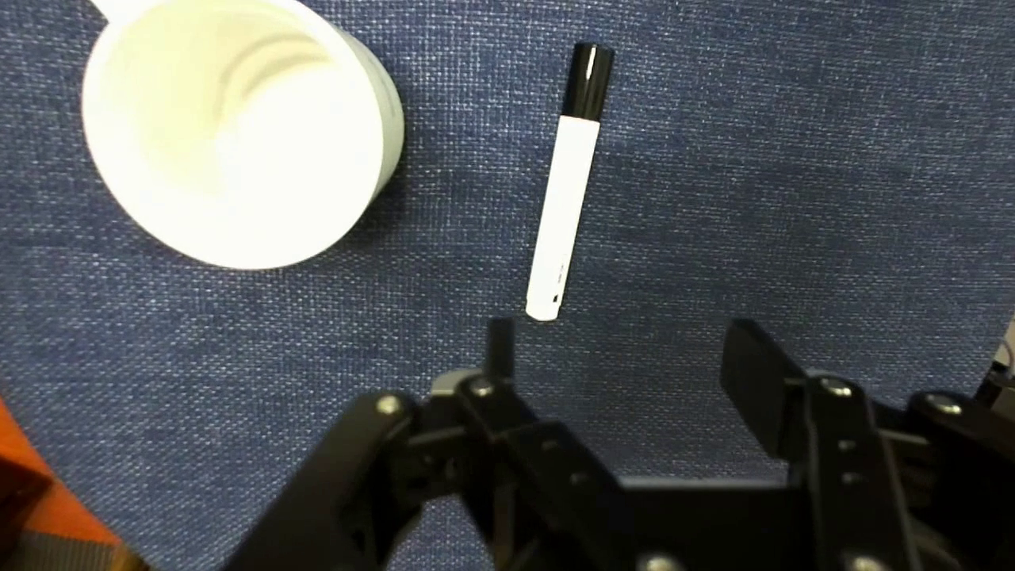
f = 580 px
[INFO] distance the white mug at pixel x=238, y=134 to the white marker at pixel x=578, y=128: 16.3 cm
